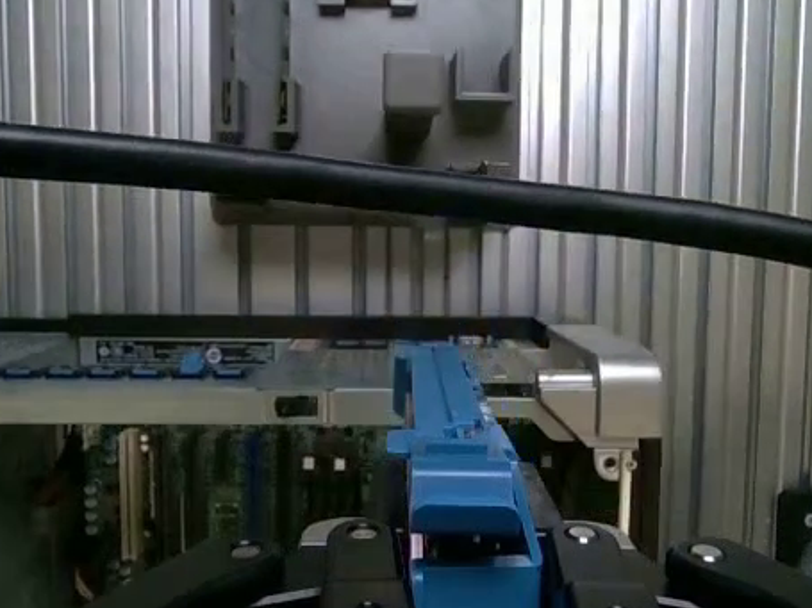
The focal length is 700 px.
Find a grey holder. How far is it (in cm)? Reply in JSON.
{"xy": [350, 57], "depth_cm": 46.5}
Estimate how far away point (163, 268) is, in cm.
47.9
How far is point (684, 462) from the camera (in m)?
0.497
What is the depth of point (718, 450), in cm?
49.7
